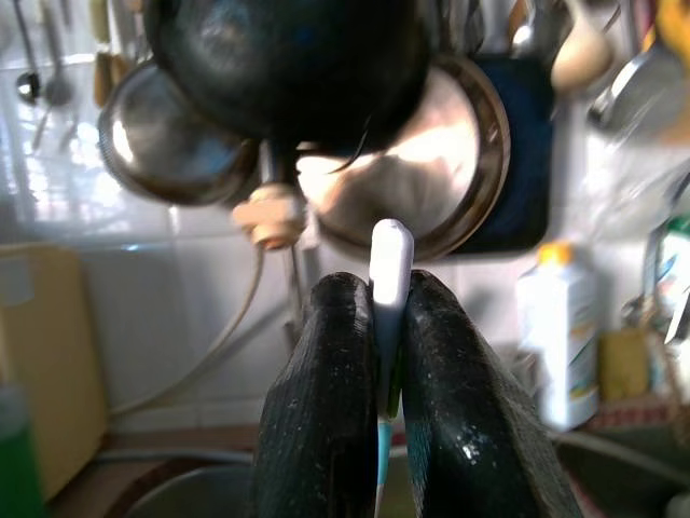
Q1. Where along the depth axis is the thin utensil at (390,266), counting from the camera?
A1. 82 millimetres.

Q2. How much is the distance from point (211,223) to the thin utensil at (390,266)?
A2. About 536 millimetres apart.

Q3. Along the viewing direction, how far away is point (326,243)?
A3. I'd say 585 millimetres.

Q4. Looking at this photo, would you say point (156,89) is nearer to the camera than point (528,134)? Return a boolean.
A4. true

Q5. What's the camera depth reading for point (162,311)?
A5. The depth is 590 millimetres.

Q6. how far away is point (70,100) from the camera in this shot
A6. Looks like 549 millimetres.

